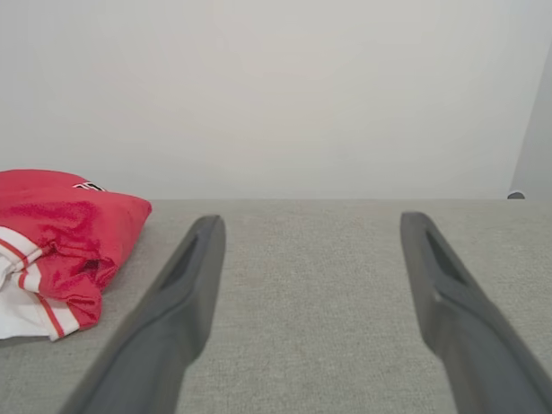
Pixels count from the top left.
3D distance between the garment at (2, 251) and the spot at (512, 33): 69.2 cm
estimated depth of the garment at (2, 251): 33.5 cm
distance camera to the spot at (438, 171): 73.7 cm
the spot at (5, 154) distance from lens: 63.5 cm
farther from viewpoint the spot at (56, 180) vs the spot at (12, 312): the spot at (56, 180)
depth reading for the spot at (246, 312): 32.7 cm
